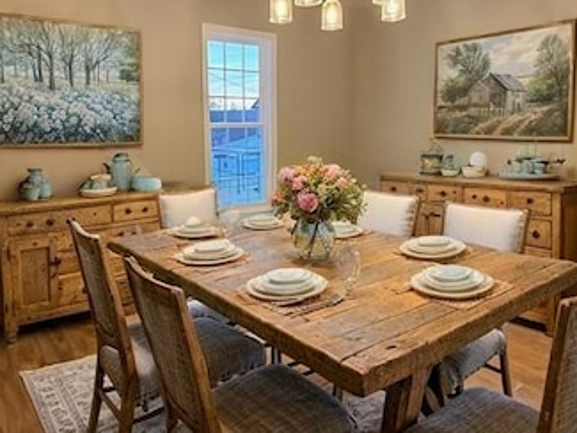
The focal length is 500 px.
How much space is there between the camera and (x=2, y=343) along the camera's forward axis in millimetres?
3158

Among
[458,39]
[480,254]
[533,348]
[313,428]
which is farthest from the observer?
[458,39]

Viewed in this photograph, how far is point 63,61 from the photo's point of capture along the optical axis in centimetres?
338

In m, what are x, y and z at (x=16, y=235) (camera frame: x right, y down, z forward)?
(-1.69, 0.11, 3.07)

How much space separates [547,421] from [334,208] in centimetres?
103

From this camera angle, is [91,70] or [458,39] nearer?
[91,70]

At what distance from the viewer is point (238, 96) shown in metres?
4.47

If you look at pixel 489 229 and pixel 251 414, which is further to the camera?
pixel 489 229

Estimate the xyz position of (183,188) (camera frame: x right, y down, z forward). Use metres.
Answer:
(-0.82, -0.23, 3.87)

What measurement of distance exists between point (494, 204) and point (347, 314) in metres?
2.41

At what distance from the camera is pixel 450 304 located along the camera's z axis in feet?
5.47

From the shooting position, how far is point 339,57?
505cm

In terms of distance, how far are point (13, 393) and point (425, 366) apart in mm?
2205

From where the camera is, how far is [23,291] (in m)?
3.15

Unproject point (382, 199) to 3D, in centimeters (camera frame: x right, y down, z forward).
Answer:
(54, -11, 293)

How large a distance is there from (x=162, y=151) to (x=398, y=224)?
2.09m

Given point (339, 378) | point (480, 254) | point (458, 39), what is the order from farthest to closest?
point (458, 39)
point (480, 254)
point (339, 378)

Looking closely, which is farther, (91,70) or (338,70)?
(338,70)

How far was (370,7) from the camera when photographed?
16.0 ft

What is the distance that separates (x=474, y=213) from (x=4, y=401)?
8.33 ft

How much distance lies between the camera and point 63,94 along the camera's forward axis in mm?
3421

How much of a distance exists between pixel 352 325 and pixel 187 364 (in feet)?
1.59

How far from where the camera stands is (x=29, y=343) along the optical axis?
3.17 meters
